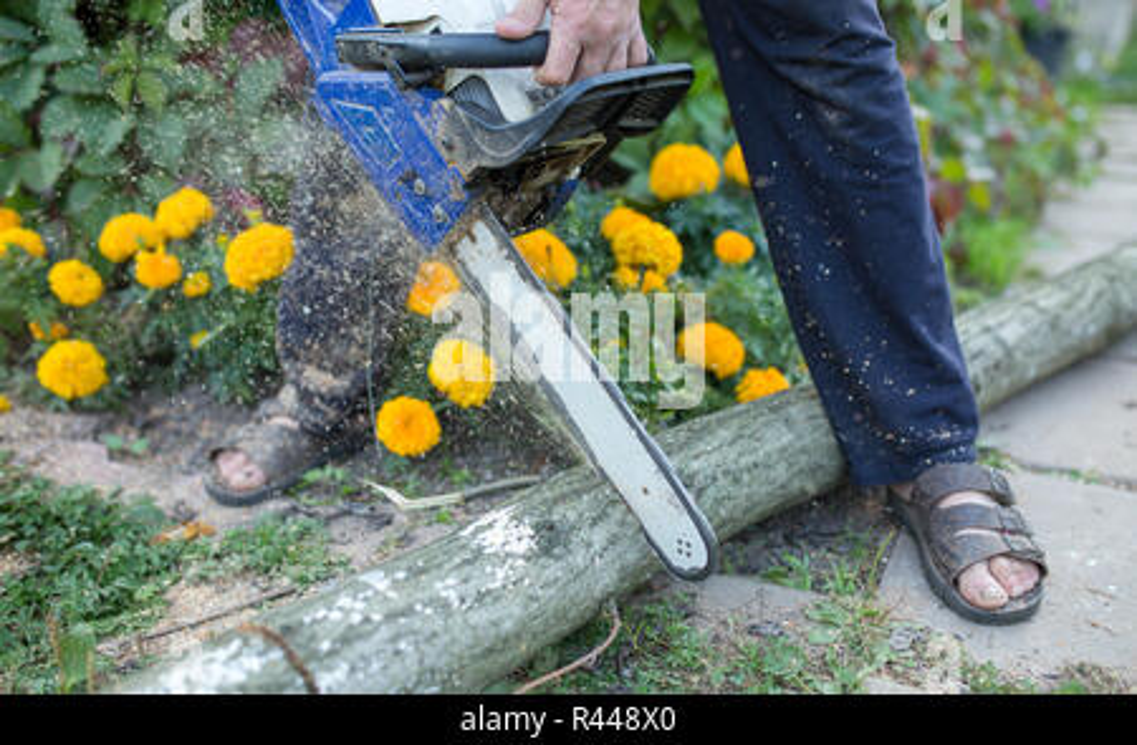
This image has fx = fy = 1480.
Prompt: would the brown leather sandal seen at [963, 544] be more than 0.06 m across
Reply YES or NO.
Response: YES

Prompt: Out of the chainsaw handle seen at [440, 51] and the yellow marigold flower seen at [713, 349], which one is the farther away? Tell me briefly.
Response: That would be the yellow marigold flower.

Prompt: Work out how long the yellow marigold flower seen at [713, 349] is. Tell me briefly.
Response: My estimate is 0.07 m.

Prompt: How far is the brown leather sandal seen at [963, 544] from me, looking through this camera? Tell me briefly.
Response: Depth: 1.36 m.

